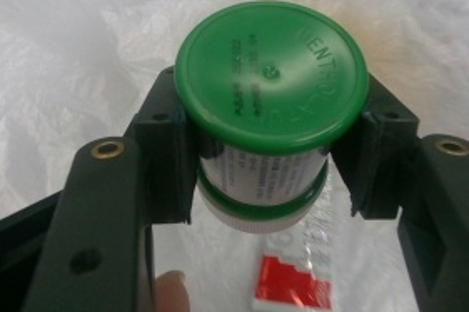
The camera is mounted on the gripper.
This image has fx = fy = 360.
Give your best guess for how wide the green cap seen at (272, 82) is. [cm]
That'd be about 3.7 cm.
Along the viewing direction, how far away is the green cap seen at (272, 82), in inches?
Maybe 2.7 in.
